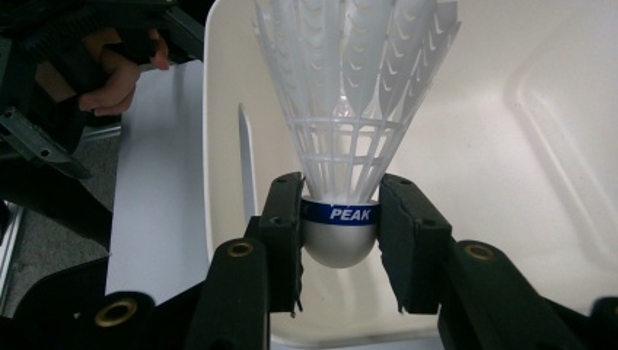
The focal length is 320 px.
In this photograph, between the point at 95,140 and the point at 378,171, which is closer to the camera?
the point at 378,171

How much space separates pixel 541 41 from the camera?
9.55 inches

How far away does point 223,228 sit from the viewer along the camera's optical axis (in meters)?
0.120

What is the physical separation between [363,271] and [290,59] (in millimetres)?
193

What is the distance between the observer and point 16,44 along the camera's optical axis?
16.7cm

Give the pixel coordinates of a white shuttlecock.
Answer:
(349, 139)

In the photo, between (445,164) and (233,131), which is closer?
(233,131)

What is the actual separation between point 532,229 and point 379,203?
200 millimetres

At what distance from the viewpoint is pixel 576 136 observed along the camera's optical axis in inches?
9.63

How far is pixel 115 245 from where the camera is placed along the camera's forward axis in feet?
0.903

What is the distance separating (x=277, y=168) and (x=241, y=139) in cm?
4.4

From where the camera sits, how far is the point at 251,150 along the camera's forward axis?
7.42 inches

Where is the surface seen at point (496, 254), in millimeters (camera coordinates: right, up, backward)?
(40, -17, -66)

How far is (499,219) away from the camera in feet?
0.781

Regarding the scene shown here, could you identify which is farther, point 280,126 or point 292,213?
point 280,126

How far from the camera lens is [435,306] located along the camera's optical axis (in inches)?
3.01

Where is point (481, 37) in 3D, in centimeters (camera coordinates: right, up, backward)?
(13.0, 10.3, -23.5)

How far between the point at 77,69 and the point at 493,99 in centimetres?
32.8
